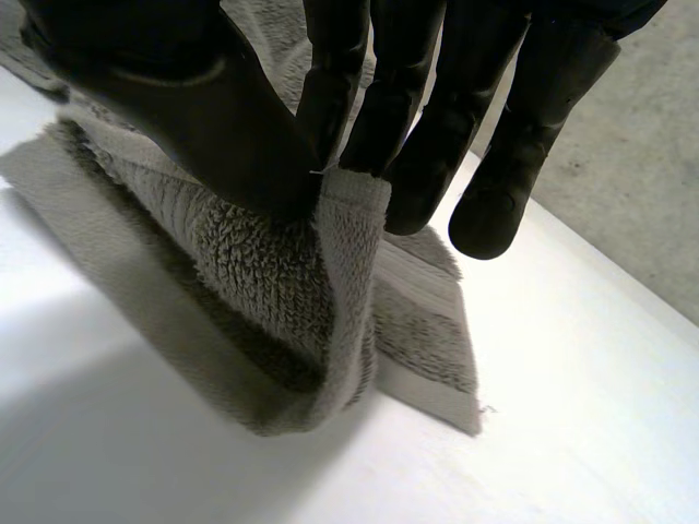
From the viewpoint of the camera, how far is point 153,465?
112 millimetres

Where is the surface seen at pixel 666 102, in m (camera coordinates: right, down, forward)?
(0.434, -0.211, 0.575)

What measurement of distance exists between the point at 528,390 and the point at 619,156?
1.800 feet

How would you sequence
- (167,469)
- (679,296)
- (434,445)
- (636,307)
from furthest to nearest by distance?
(679,296) → (636,307) → (434,445) → (167,469)

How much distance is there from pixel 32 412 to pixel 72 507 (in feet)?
0.087

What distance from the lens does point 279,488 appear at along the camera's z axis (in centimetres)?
12.1

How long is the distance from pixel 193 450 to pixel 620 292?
534 millimetres

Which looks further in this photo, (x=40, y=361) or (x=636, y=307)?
(x=636, y=307)

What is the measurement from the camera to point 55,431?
10.8cm

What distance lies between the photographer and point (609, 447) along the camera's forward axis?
213 mm

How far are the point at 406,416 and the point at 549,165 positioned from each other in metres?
0.619

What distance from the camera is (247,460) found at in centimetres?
12.3

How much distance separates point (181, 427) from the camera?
4.80 inches

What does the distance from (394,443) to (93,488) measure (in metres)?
0.089

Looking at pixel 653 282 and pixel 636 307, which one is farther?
pixel 653 282

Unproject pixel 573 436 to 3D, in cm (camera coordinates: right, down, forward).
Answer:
(10.9, 8.5, 20.3)

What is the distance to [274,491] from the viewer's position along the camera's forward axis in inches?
4.72

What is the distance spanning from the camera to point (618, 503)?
0.603ft

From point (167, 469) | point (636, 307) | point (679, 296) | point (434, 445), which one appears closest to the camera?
point (167, 469)

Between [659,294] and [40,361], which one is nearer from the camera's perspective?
[40,361]

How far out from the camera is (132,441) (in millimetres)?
114

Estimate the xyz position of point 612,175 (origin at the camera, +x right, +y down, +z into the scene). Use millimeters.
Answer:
(391, -122, 626)

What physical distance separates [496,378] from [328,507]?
116 millimetres
